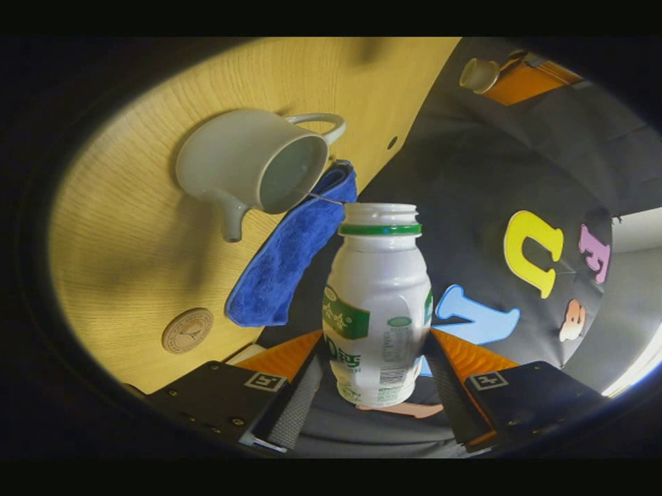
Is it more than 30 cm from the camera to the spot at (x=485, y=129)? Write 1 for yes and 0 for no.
1
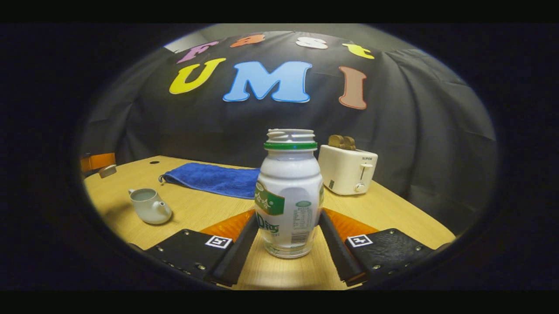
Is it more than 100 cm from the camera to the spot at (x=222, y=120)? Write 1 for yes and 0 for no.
0
